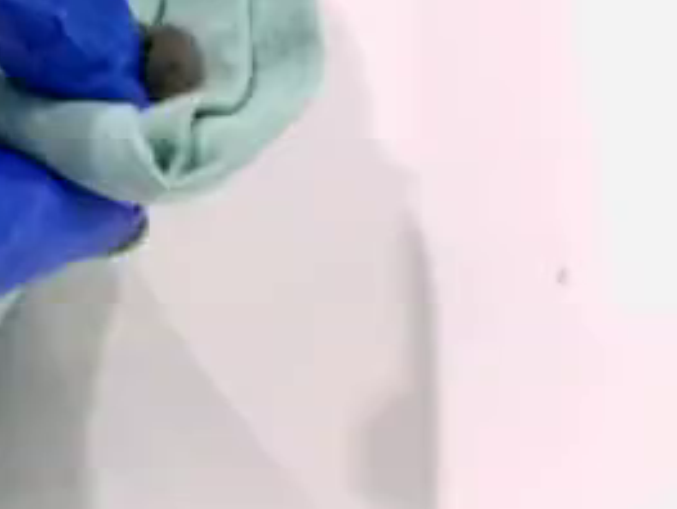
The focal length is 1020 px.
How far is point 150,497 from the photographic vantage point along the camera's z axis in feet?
0.699

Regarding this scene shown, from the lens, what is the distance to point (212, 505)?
0.690 feet

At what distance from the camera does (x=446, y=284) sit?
0.217m

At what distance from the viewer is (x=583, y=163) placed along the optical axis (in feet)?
0.718

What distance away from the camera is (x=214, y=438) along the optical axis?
21.4 centimetres
